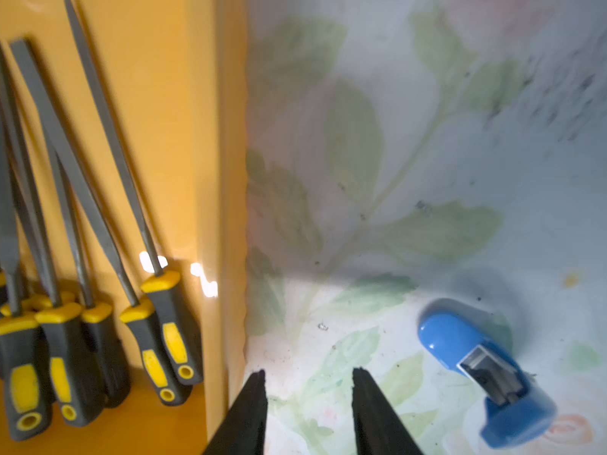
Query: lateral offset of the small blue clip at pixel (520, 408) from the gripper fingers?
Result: right: 8.4 cm
